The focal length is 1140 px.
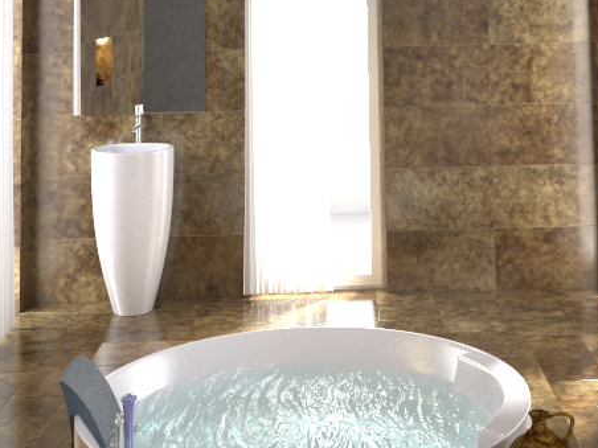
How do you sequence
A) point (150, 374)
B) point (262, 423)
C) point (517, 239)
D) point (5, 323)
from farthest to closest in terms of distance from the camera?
point (517, 239)
point (5, 323)
point (150, 374)
point (262, 423)

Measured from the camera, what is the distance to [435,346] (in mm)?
5463

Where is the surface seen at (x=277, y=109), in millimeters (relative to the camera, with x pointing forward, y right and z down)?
(6823, -133, -653)

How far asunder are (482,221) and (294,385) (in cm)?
205

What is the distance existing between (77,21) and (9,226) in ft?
4.02

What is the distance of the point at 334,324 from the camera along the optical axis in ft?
21.3

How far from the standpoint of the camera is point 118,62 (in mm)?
6839

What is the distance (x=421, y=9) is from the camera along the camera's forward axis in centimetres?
672

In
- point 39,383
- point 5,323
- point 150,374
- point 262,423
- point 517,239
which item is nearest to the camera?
point 262,423

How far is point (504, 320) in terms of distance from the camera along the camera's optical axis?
645cm

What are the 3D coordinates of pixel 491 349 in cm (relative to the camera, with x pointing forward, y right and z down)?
(558, 88, 55)

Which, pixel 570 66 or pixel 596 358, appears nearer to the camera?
pixel 596 358

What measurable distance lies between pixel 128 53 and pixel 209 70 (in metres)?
0.49

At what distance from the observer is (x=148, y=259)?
21.9ft

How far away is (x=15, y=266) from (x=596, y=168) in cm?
338

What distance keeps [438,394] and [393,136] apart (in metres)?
2.06

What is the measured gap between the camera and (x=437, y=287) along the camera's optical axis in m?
7.04

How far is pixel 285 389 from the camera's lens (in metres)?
5.30

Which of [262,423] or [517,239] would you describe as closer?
[262,423]

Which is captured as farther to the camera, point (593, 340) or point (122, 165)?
point (122, 165)

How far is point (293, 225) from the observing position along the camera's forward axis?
6996mm

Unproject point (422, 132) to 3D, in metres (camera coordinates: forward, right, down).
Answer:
(6.86, 0.73, -0.52)

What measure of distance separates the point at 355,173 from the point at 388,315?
3030mm
